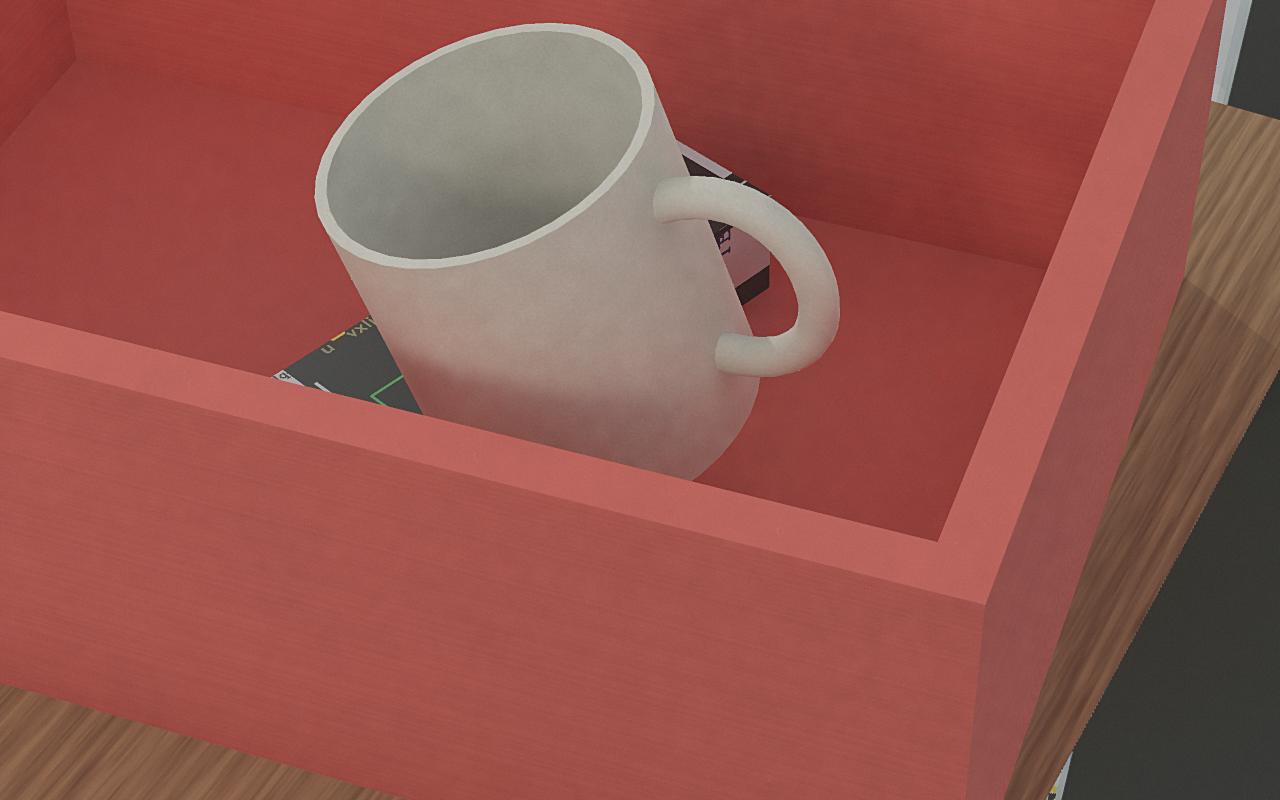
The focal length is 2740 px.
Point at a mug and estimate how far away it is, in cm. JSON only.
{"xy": [580, 292], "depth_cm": 63.0}
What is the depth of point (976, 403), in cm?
77.5
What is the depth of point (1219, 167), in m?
0.857
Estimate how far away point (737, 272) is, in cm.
79.6
